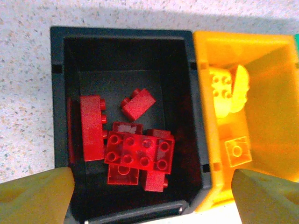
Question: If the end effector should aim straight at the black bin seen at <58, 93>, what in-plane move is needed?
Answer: 2.7 inches to the left; 1.0 inches up

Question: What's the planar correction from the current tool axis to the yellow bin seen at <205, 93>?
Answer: 1.8 inches to the right; 0.6 inches up

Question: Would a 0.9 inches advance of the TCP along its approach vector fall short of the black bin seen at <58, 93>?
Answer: yes

